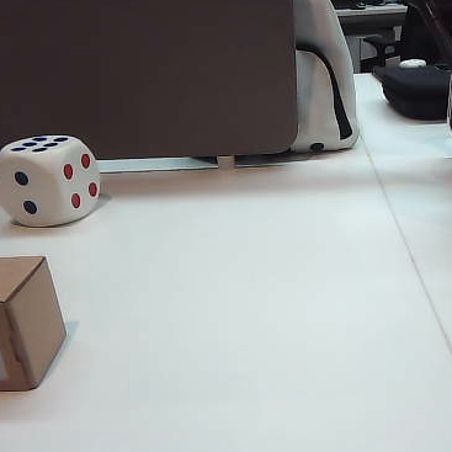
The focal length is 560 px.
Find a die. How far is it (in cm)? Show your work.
Position in the image: (47, 179)
Edges: (47, 136), (47, 226)
Span in the image = 226 - 136 = 90 px
Physical span ≈ 10.0 cm
Distance from the camera = focal length × physical span / span in the image = 560 × 10.0 / 90 = 62.2 cm
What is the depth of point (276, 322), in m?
0.42
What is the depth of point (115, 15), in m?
0.66
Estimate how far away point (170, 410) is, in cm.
34.0
